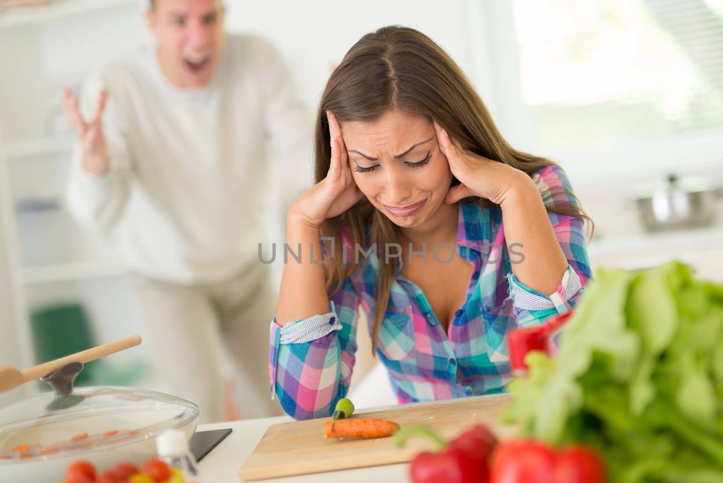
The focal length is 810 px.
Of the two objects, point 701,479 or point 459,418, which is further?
point 459,418

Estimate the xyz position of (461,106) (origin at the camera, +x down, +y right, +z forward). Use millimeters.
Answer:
(-249, 185, 1500)

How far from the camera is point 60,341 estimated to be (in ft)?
12.5

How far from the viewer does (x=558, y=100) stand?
3.62 metres

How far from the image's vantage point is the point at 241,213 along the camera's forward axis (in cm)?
302

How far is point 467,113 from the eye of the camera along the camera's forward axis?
151 cm

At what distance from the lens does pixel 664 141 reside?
11.4 feet

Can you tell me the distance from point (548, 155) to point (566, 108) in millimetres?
222

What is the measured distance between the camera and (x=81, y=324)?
386 centimetres

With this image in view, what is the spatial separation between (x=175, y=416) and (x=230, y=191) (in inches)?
73.2

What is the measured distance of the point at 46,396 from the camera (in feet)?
4.09

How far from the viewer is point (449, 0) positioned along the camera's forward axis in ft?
11.5

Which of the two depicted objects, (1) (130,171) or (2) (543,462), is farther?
(1) (130,171)

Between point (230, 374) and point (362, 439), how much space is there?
261 centimetres

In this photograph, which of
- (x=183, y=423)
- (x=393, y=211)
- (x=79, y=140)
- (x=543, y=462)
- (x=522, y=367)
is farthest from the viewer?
(x=79, y=140)

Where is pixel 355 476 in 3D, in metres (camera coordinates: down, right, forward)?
(0.30, -0.01, 1.03)

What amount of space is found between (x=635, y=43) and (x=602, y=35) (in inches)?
5.6

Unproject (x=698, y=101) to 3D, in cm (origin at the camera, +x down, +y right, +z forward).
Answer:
(-60, 143, 342)

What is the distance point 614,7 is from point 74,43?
8.04 ft

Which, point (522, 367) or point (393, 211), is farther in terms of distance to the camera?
point (393, 211)

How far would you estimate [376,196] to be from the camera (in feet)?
4.92

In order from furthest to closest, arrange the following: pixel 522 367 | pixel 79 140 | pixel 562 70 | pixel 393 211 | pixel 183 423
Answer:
pixel 562 70 → pixel 79 140 → pixel 393 211 → pixel 183 423 → pixel 522 367

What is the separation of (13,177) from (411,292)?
9.13 feet
